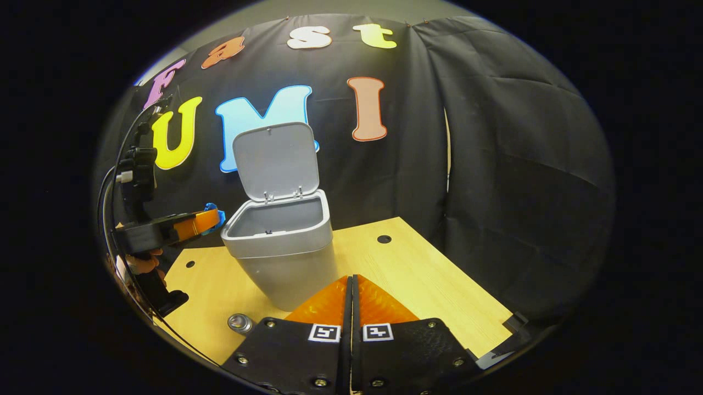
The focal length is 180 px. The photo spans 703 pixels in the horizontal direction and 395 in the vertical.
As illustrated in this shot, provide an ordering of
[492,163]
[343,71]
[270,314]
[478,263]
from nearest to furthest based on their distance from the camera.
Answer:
[270,314], [492,163], [343,71], [478,263]

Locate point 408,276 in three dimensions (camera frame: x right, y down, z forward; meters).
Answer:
(0.156, 0.235, 0.432)

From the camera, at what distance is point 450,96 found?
1.574 feet

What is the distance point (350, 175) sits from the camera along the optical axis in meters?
0.65

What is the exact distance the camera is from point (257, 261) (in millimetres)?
247

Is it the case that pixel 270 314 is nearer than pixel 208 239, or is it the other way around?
pixel 270 314

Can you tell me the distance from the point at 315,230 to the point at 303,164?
198mm

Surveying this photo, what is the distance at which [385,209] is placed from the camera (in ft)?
2.49

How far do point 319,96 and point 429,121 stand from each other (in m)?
0.43

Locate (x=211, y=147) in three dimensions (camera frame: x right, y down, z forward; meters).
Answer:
(-0.499, -0.222, 0.440)

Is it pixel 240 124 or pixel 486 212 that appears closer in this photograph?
pixel 240 124

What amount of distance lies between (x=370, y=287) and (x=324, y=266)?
19.4 cm

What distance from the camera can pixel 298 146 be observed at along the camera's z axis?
0.35m

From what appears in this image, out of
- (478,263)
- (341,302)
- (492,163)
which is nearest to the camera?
(341,302)

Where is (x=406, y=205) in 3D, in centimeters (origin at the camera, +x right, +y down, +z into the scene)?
(24.2, 1.5, 75.7)

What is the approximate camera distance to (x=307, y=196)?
1.338 feet

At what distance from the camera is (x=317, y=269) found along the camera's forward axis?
0.937ft

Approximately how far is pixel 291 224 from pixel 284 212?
0.04 m

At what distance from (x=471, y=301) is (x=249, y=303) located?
0.59 metres

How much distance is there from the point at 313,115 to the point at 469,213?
0.69 metres

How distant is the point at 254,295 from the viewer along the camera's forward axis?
1.250 feet

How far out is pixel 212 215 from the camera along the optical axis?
6.87 inches

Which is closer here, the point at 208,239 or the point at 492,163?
the point at 492,163
